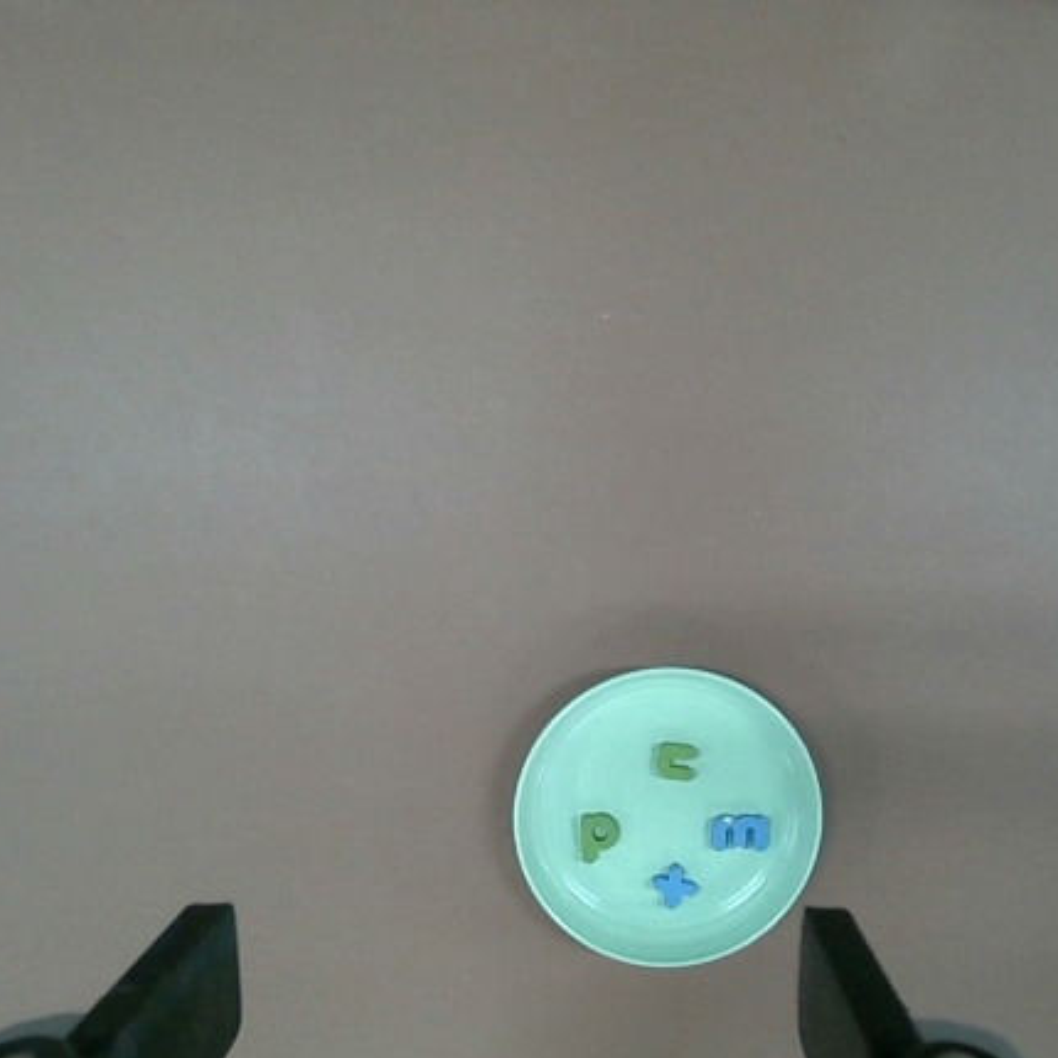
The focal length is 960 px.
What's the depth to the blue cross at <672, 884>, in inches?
Approximately 25 in
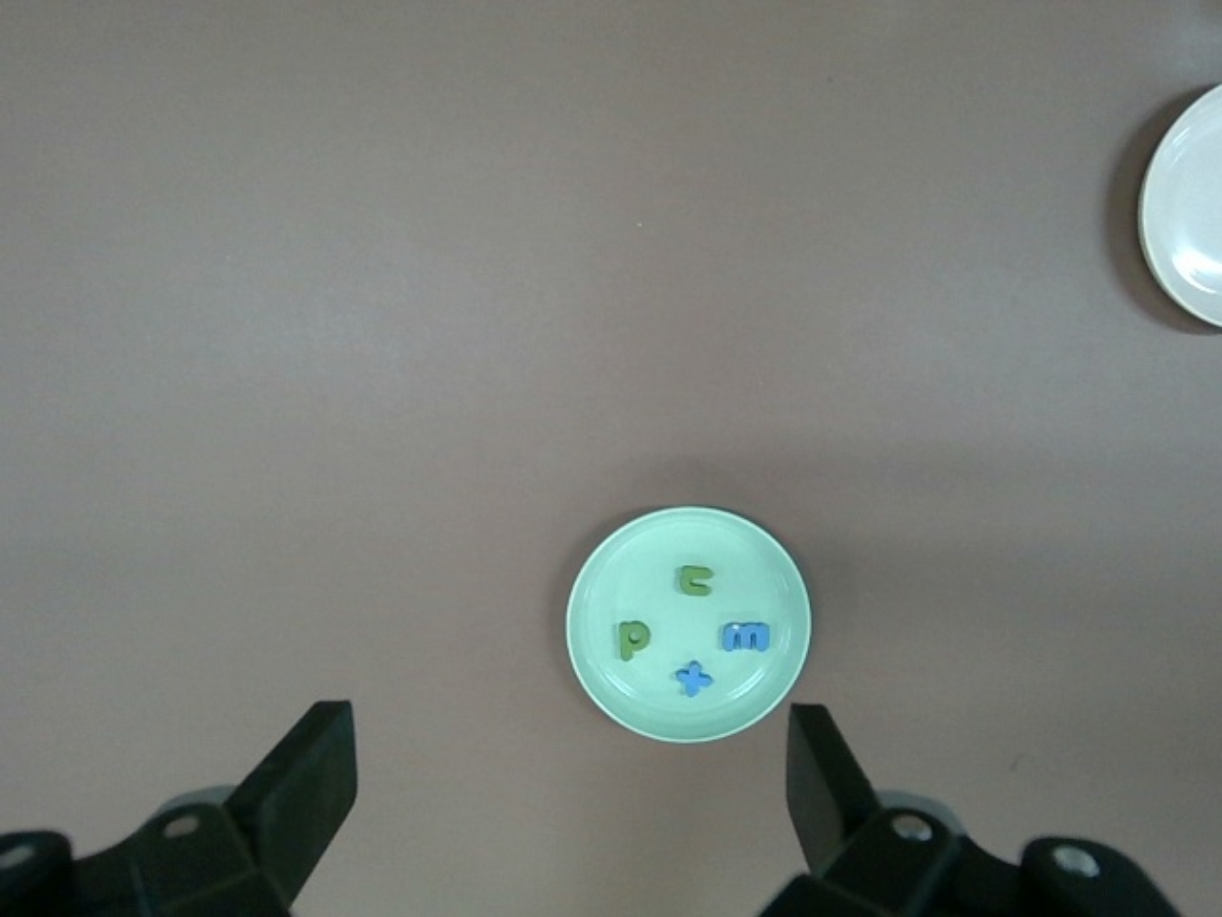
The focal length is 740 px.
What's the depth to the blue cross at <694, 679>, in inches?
Approximately 24 in
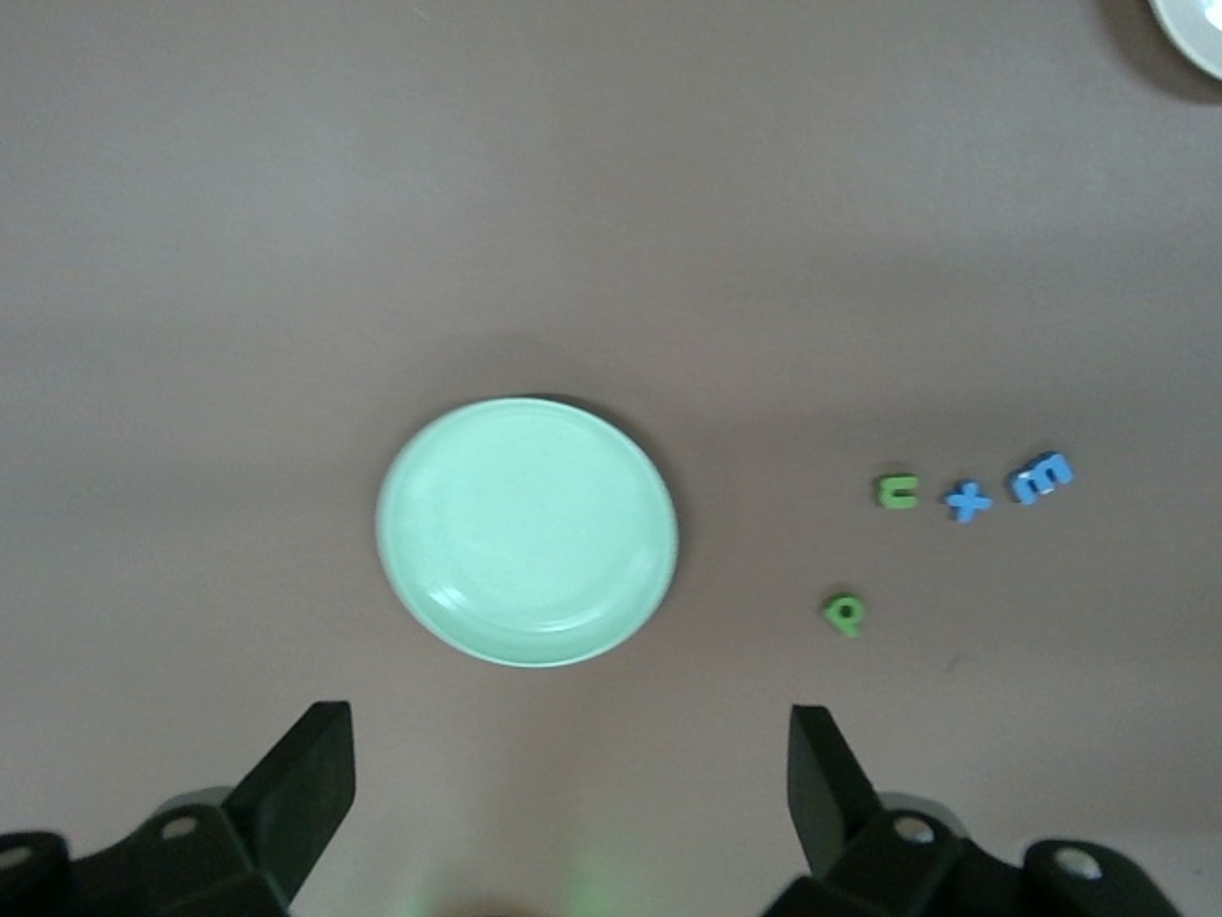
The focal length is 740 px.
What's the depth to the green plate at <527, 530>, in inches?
Approximately 21 in
